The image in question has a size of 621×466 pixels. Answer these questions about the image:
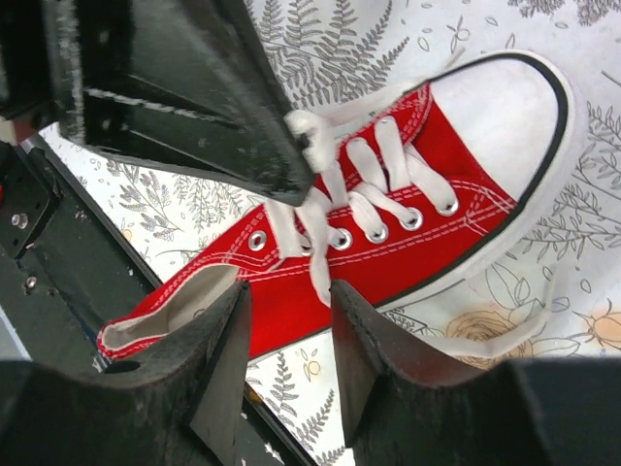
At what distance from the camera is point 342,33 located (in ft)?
0.863

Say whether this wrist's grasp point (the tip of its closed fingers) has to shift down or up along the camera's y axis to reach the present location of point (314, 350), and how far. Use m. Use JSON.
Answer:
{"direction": "down", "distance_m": 0.048}

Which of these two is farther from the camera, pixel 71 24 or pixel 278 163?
pixel 278 163

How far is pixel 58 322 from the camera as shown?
0.322m

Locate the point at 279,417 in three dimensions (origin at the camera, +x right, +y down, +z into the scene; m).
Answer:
(-0.018, 0.108, 0.244)

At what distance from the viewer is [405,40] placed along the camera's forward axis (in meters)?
0.246

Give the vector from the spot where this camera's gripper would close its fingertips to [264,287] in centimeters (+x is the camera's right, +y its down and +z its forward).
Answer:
(-1.4, 0.5, 4.5)

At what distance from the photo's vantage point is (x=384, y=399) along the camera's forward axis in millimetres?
66

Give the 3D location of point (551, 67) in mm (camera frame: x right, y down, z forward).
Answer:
(96, -66, 171)

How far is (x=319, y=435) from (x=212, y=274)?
111 mm

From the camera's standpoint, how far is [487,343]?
207 millimetres

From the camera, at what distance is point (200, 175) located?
0.151 metres

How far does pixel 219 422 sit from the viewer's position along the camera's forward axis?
89 mm

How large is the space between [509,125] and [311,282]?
10.6 centimetres

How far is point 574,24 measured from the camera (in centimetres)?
21.2

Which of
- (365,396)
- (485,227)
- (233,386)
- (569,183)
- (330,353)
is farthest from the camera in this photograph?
(330,353)

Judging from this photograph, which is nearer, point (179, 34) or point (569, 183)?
point (179, 34)

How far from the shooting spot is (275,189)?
151 mm

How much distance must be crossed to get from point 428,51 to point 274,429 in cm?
23.5

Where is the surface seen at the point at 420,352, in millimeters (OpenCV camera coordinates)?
(21, 23, 83)

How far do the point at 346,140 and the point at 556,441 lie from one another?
0.179 metres

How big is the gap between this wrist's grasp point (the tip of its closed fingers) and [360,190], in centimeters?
6.4

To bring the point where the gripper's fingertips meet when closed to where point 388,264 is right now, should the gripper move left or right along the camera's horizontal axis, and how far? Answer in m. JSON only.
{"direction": "right", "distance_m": 0.042}

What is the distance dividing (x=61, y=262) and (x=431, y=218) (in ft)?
0.980

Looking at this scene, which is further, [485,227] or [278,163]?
[485,227]

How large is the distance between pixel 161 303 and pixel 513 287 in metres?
0.176

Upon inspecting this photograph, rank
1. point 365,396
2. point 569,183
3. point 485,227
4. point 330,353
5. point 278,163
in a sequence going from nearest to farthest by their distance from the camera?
point 365,396 → point 278,163 → point 485,227 → point 569,183 → point 330,353
